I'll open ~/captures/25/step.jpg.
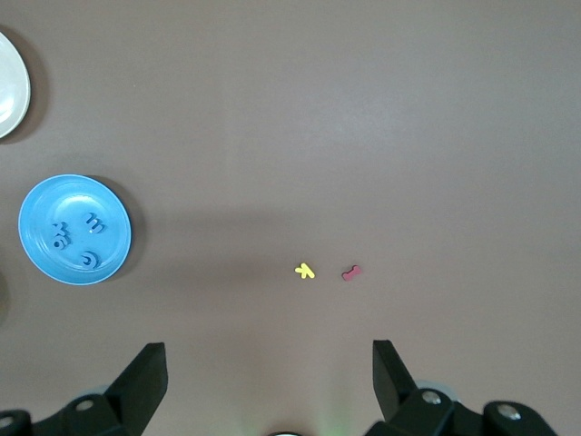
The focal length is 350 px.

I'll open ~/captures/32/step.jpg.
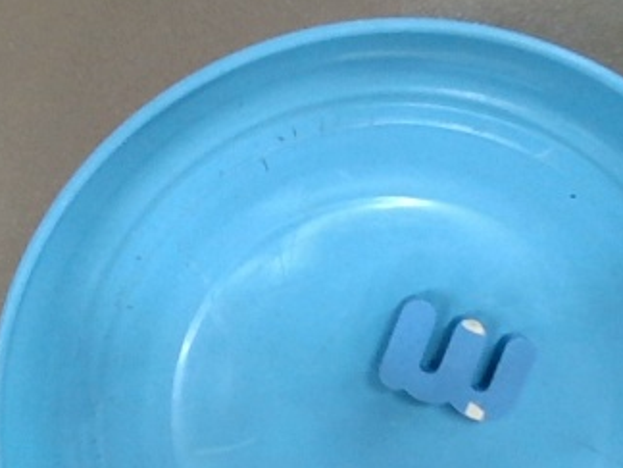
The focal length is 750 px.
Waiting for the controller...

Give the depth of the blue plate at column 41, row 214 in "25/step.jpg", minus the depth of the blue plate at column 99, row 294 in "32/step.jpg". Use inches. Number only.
17.0

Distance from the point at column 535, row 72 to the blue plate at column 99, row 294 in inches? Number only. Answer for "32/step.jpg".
4.6

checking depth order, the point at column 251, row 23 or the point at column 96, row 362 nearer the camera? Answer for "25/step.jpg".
point at column 251, row 23

